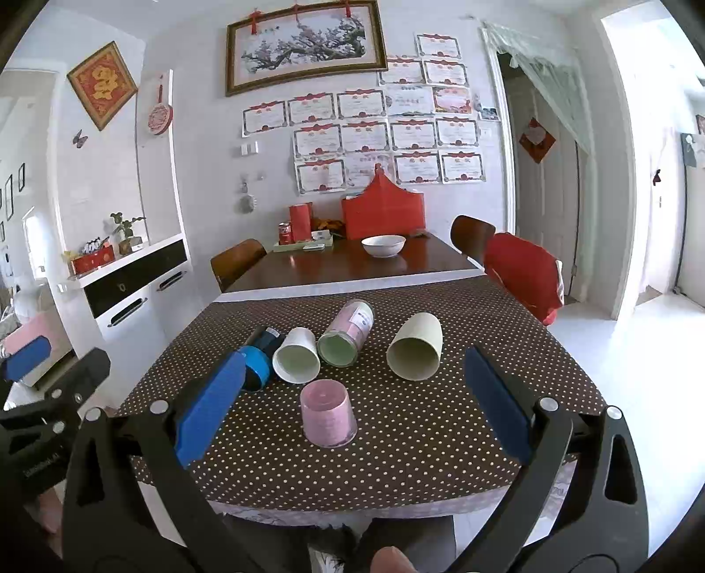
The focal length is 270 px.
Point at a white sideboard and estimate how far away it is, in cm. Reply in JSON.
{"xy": [131, 282], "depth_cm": 104.1}
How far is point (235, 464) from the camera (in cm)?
24.9
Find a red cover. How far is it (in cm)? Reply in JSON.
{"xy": [524, 273], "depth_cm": 70.2}
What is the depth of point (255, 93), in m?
1.295
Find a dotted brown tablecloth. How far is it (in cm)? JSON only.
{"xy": [396, 440], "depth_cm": 28.2}
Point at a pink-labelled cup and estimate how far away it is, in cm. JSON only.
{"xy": [346, 332], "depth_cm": 42.6}
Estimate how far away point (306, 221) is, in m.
1.411
